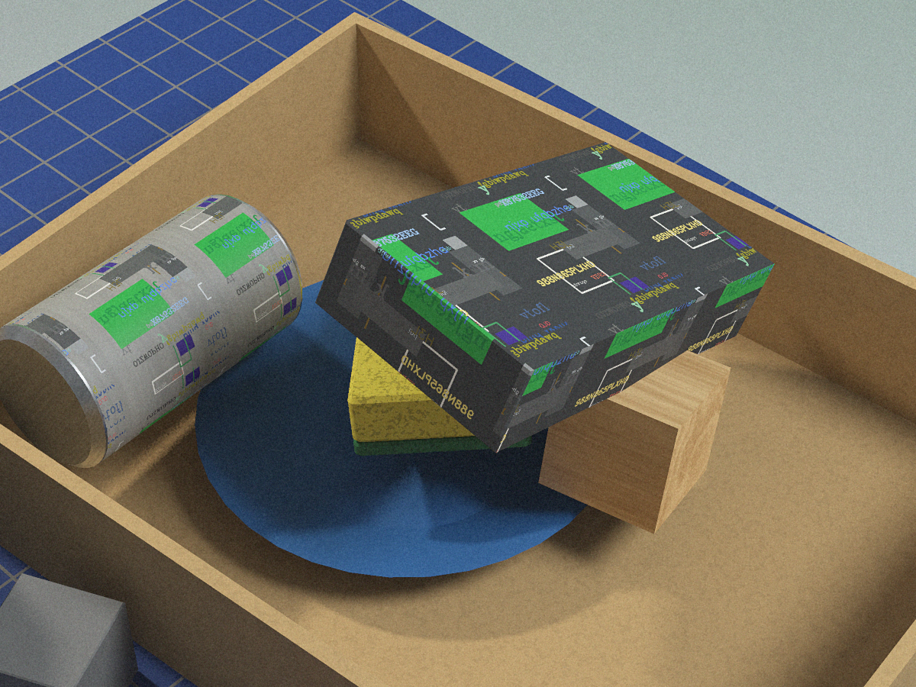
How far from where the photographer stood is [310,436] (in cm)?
81.3

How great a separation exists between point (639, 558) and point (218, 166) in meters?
0.273

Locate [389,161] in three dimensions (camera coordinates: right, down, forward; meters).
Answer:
(-0.034, -0.092, 0.953)

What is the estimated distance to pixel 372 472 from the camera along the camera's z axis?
2.620 ft

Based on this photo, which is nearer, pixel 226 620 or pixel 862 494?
pixel 226 620

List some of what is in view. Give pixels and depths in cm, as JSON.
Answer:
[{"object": "can", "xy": [147, 329], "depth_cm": 74.4}]

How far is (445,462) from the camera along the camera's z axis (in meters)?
0.802

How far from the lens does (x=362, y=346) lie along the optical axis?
0.780m

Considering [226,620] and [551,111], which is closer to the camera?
[226,620]

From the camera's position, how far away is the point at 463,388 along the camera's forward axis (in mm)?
667

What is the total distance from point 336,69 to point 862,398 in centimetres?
29.7

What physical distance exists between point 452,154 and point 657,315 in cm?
24.5

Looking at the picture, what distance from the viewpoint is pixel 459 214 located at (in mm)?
716

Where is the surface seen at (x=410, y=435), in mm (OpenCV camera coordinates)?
(-19, 37, 753)

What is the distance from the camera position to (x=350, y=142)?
95.8 cm

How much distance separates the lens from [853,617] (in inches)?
29.50

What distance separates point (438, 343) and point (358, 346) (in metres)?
0.116

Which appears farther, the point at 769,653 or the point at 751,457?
the point at 751,457
